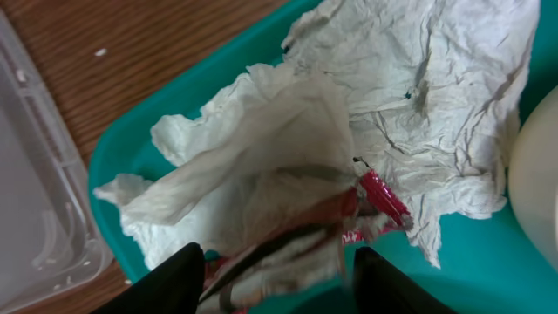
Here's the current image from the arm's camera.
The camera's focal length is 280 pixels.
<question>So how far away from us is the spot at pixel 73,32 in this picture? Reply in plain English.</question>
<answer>The spot at pixel 73,32 lies at roughly 163 mm from the camera.</answer>
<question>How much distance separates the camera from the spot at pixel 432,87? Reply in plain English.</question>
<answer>In this image, the depth of the spot at pixel 432,87 is roughly 111 mm.</answer>
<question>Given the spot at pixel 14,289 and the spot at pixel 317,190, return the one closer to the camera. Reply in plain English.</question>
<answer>Of the spot at pixel 14,289 and the spot at pixel 317,190, the one in front from the camera's view is the spot at pixel 317,190.</answer>
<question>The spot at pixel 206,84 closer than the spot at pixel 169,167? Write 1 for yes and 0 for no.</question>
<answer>1</answer>
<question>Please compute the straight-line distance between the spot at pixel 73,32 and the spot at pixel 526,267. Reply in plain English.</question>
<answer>The distance separating the spot at pixel 73,32 and the spot at pixel 526,267 is roughly 271 mm.</answer>
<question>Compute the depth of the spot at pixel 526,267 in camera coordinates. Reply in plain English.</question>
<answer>The spot at pixel 526,267 sits 135 mm from the camera.</answer>
